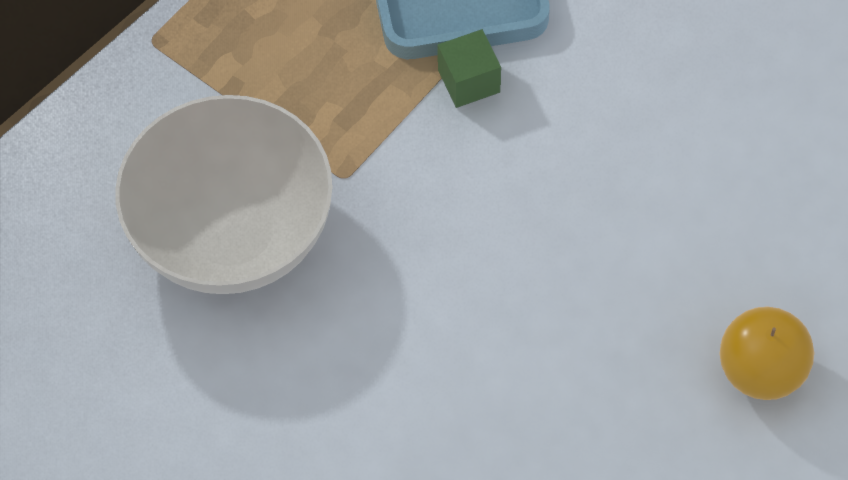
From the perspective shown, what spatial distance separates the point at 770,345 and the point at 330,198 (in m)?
0.337

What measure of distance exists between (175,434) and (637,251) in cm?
37.5

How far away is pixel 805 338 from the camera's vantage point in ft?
5.196

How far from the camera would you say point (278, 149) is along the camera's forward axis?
1.688 metres

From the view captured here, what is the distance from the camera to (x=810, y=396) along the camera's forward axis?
5.316 feet

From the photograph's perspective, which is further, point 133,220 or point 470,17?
point 470,17

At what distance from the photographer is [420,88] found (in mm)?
1745

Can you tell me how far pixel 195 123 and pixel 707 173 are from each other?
1.301 ft

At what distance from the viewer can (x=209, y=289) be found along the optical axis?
1604 mm

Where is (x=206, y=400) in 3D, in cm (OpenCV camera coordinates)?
(-16.0, 11.8, 162.5)

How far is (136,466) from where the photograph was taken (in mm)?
1602

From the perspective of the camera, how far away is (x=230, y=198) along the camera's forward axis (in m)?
1.699

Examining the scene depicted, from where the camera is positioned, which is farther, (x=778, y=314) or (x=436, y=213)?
(x=436, y=213)

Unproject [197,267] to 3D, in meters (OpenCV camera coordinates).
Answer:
(-0.171, 0.021, 1.668)

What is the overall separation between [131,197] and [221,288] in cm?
11.3

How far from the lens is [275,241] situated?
1680 mm

